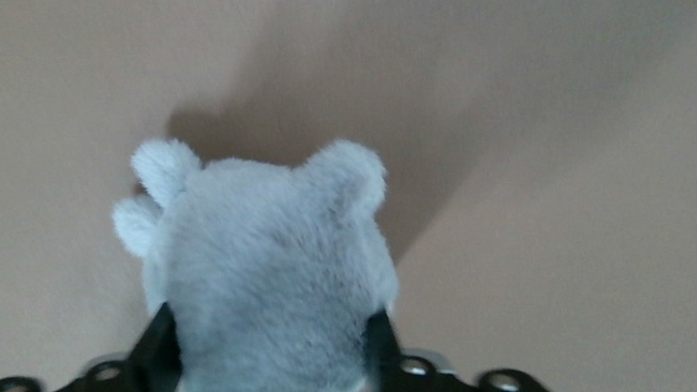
**Question:** What is the Euclidean distance from the gripper fingertips to the grey plush toy at (265, 281)? Measure in cm. Tell me briefly.
**Answer:** Estimated at 3.5 cm.

